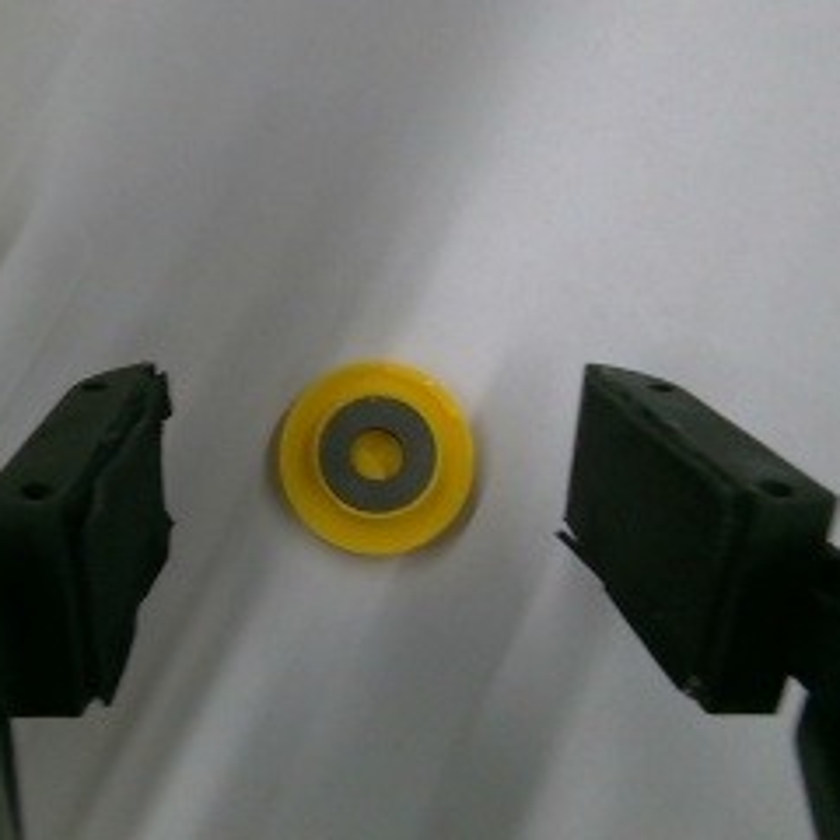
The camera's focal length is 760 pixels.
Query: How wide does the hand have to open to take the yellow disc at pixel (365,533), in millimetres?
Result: 30mm
